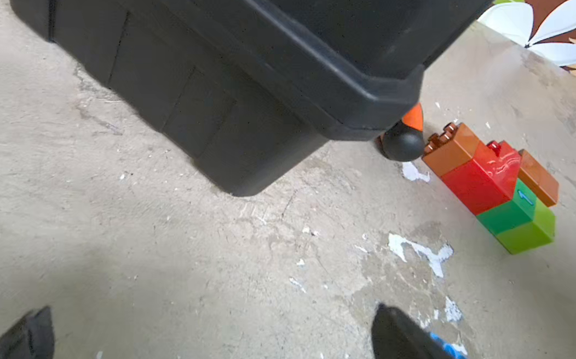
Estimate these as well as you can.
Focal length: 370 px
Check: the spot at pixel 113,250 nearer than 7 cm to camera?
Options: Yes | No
No
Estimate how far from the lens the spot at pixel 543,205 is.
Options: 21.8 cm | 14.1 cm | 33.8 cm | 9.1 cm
33.8 cm
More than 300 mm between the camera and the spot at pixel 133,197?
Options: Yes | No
No
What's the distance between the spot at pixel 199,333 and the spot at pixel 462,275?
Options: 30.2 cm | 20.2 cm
20.2 cm
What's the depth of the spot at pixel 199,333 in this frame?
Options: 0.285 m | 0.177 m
0.177 m
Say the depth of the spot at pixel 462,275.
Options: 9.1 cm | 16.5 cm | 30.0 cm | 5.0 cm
30.0 cm
